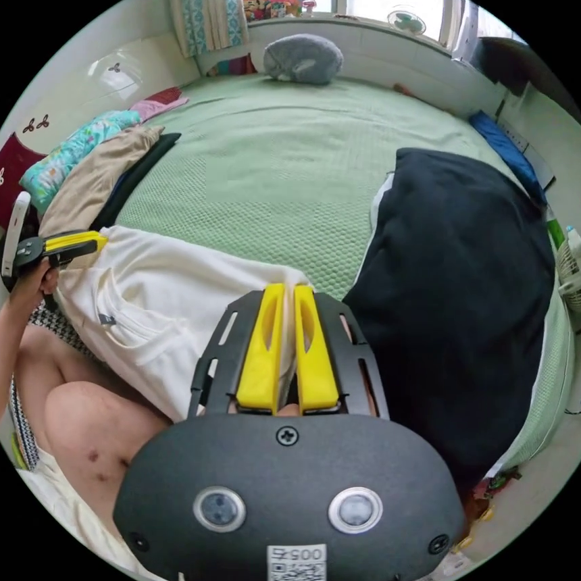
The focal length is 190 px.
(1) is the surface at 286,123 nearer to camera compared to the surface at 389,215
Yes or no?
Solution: no
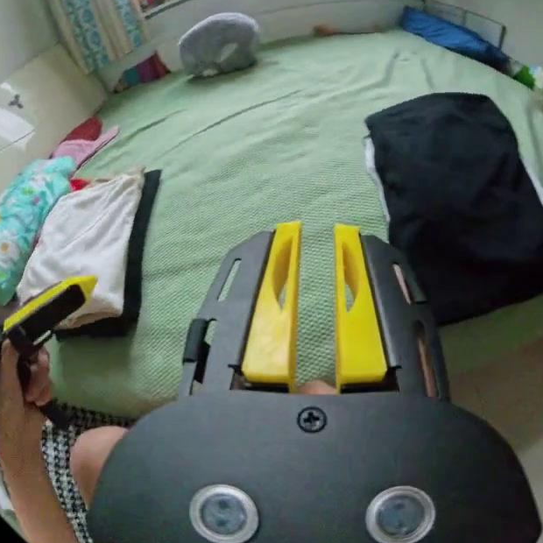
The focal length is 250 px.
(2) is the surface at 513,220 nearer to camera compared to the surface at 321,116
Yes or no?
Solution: yes
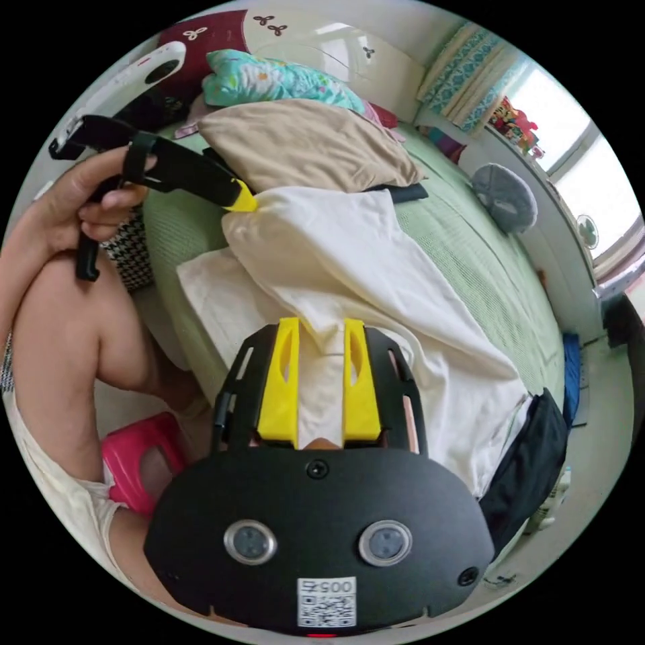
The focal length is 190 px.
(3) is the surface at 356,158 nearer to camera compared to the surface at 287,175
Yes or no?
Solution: no
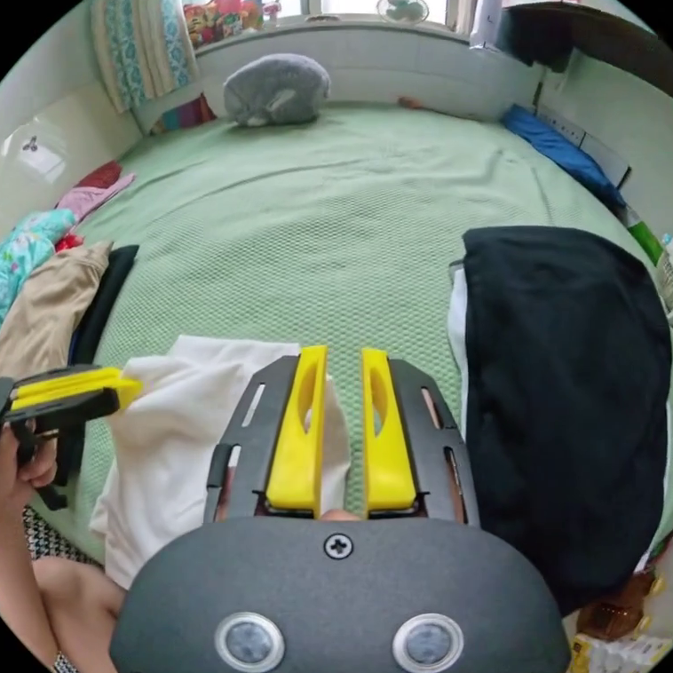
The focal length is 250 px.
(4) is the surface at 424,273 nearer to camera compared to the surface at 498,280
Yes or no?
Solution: no
